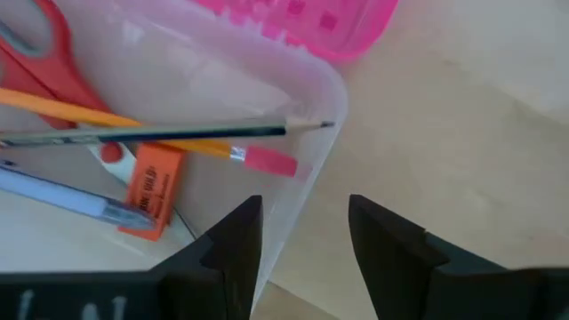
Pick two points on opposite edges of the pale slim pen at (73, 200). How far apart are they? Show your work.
Actual span ≈ 1.0 cm
Edge pixels: (71, 210), (78, 188)
Span in pixels = √((78 - 71)² + (210 - 188)²) = 23 px
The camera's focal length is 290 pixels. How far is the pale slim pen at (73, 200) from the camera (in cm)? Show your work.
Distance from the camera = focal length · actual span / span in pixels = 290 · 1.0 / 23 = 12.6 cm
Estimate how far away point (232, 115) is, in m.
0.142
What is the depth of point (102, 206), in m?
0.125
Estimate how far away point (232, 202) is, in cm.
14.3
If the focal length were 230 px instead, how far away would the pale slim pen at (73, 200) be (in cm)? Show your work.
Distance from the camera = focal length · actual span / span in pixels = 230 · 1.0 / 23 = 10.0 cm
